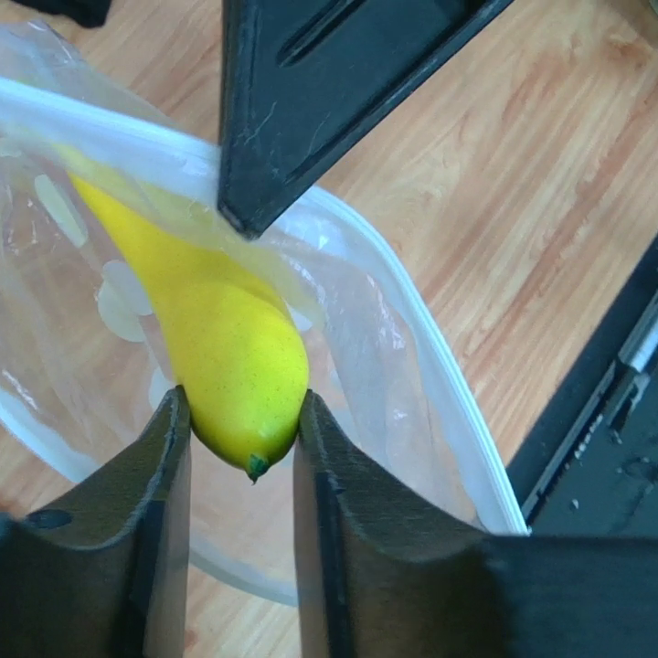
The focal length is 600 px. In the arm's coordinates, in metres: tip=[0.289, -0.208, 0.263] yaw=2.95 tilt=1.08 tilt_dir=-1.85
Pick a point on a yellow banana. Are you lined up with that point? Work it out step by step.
Yellow banana: at (208, 322)
Where the gripper would land if lowered vertically: (248, 410)
Error right in the picture ~ -0.012 m
Error up in the picture ~ 0.019 m
Picture right, in the arm's axes = (cos(yaw), sin(yaw)) = (cos(2.95), sin(2.95)) = (-0.982, 0.190)
Picture up, in the arm's axes = (-sin(yaw), cos(yaw)) = (-0.190, -0.982)
Move = error right * picture right + error up * picture up = -0.012 * (-0.982, 0.190) + 0.019 * (-0.190, -0.982) = (0.008, -0.021) m
Target = tip + move = (0.289, -0.208) + (0.008, -0.021) = (0.297, -0.229) m
Distance to move = sqrt(0.008**2 + (-0.021)**2) = 0.022 m
Lined up (within 0.02 m)? 0.022 >= 0.02, so no
